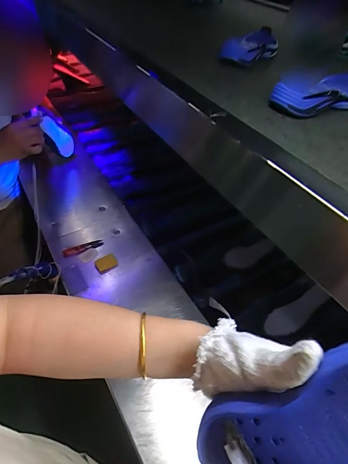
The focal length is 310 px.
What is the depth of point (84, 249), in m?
0.801
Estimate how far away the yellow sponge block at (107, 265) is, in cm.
77.5
